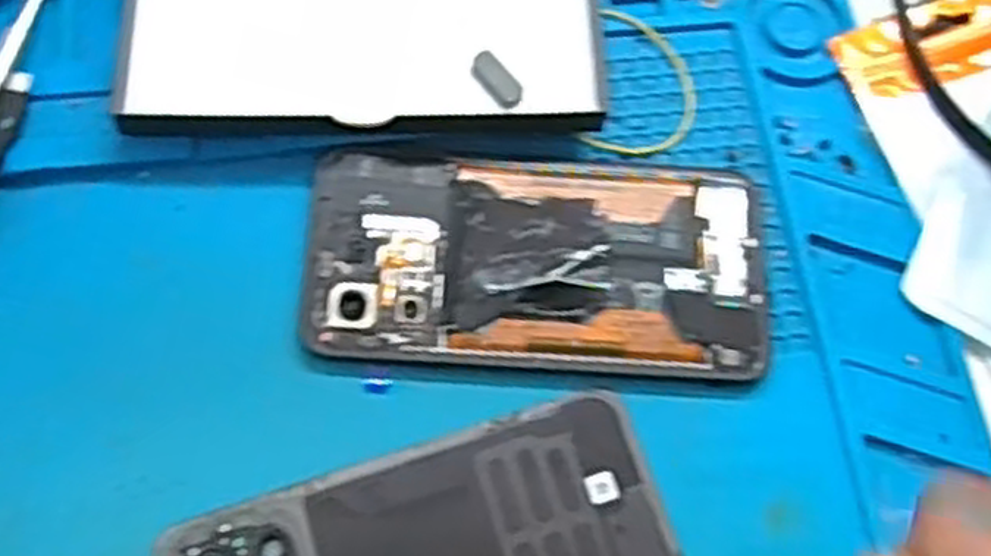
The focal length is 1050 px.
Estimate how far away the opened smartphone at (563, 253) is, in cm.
36.7
